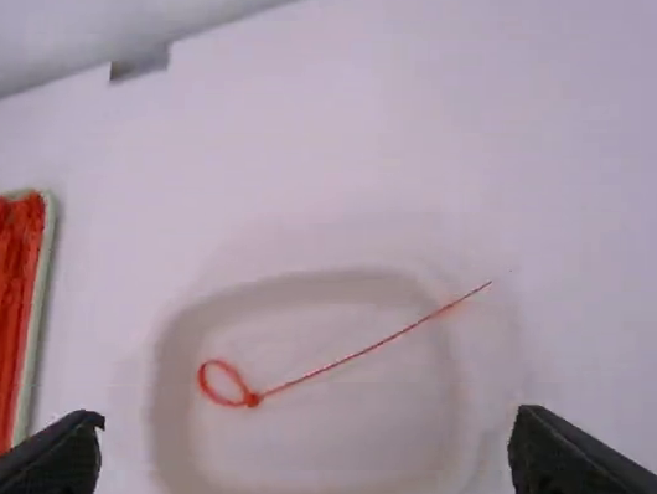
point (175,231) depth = 37.5cm
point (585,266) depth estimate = 29.2cm
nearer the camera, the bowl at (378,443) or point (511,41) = The bowl at (378,443)
